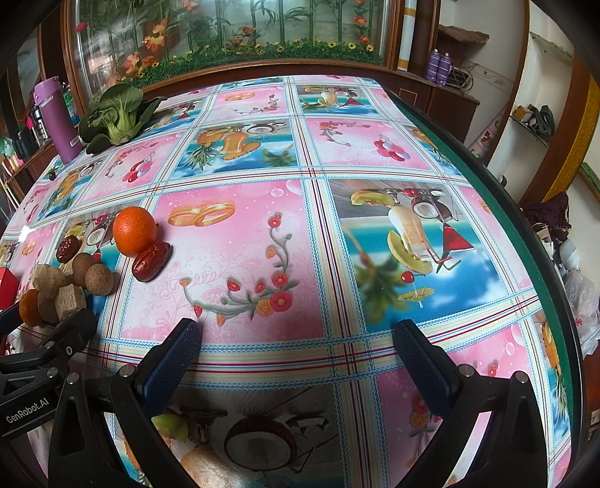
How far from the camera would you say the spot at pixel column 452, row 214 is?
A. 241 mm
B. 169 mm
B.
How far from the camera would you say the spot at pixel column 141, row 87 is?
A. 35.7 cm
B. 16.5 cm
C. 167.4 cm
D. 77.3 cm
D.
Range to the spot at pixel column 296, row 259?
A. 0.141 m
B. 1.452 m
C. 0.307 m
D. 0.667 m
A.
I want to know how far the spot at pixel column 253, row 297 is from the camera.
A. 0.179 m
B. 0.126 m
B.
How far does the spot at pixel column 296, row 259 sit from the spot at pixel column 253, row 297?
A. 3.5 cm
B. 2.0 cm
A.
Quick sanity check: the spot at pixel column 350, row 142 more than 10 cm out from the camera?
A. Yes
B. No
A.
